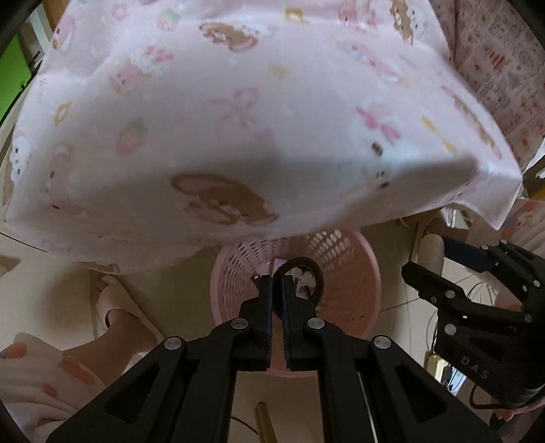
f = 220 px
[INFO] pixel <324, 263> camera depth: 42 centimetres
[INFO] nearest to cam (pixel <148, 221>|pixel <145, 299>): Pixel <148, 221>
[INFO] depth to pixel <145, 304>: 44 centimetres
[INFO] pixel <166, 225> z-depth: 14 centimetres
